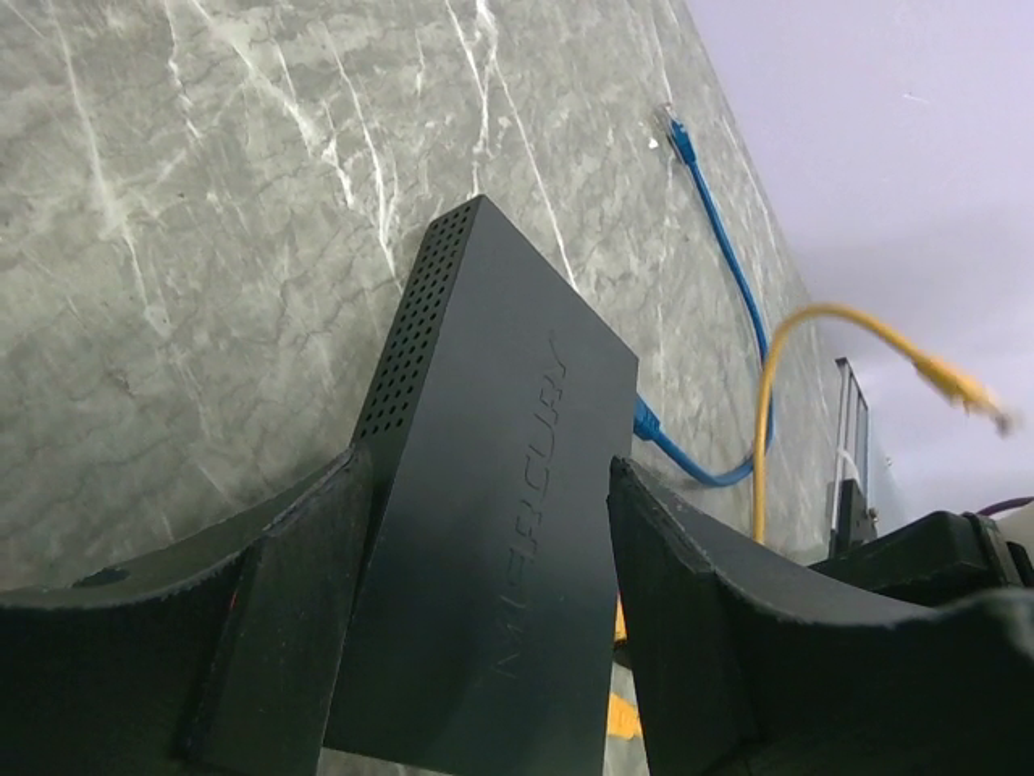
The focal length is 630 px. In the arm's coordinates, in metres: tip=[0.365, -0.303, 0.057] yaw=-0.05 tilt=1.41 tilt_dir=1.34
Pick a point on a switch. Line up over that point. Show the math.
Switch: at (487, 471)
Where the gripper would land: (439, 481)
Gap right in the image: about 0.017 m
Gap up in the image: about 0.007 m
Image right, in the arm's axes = (cos(yaw), sin(yaw)) = (cos(-0.05), sin(-0.05)) = (0.999, -0.050)
Image up, in the arm's axes = (-sin(yaw), cos(yaw)) = (0.050, 0.999)
Move = gap right * image right + gap up * image up = 0.017 * (0.999, -0.050) + 0.007 * (0.050, 0.999) = (0.017, 0.006) m
New position = tip + move = (0.365, -0.303) + (0.017, 0.006) = (0.382, -0.297) m
Distance to move = sqrt(0.017^2 + 0.006^2) = 0.018 m
Lined up before the move (within 0.02 m)? 0.018 < 0.02, so yes
